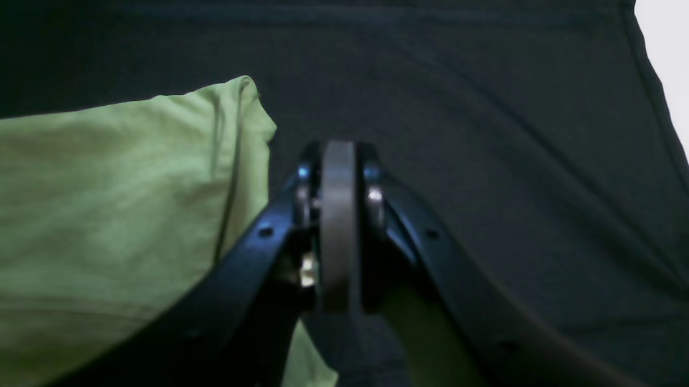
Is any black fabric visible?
Yes, black fabric is visible.
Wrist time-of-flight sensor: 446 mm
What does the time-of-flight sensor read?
The time-of-flight sensor reads 446 mm.
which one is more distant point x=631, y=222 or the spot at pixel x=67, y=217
point x=631, y=222
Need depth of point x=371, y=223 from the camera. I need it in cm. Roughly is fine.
9 cm
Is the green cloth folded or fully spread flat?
The green cloth is folded over on itself.
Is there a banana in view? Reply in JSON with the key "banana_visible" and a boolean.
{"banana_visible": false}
